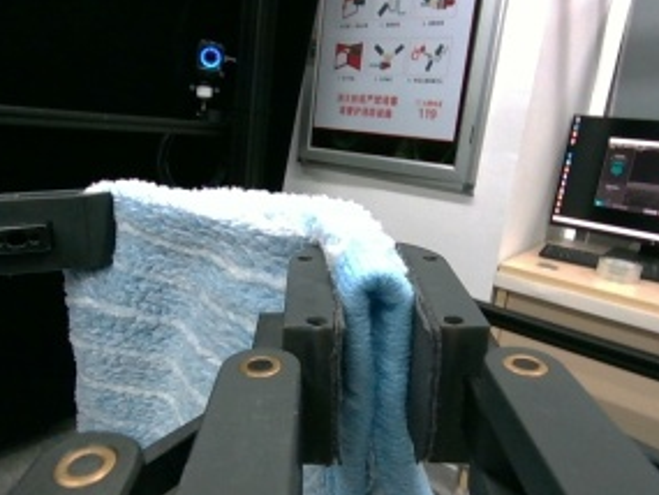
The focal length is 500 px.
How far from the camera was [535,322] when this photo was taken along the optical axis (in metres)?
1.03

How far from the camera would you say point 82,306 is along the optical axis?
16.1 centimetres

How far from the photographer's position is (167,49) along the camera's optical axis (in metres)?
1.33

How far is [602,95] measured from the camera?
1739mm

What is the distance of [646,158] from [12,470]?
6.693 ft

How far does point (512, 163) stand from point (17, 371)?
1.50 metres

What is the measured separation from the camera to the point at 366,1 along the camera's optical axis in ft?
4.84

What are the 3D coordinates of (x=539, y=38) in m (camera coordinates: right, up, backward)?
(0.512, 0.510, -1.233)

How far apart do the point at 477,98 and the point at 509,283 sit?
0.50 meters

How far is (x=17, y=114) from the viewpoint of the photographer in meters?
1.03

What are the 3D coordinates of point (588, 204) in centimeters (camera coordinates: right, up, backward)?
(81.8, 13.5, -159.9)

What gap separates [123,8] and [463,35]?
0.86m

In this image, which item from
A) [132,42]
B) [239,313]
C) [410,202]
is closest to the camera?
[239,313]

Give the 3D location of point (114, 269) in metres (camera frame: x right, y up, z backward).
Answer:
(-0.069, -0.007, -0.161)

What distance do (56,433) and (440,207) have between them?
4.611 feet

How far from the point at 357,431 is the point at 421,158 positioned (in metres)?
1.41

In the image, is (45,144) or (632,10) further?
(632,10)

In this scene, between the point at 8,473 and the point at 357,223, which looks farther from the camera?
the point at 8,473

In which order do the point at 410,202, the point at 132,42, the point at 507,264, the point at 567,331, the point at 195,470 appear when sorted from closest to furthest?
the point at 195,470 → the point at 567,331 → the point at 132,42 → the point at 507,264 → the point at 410,202

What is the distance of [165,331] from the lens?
0.528ft

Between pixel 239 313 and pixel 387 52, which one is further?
pixel 387 52

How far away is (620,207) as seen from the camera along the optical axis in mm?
1540

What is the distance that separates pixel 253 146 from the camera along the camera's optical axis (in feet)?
4.75
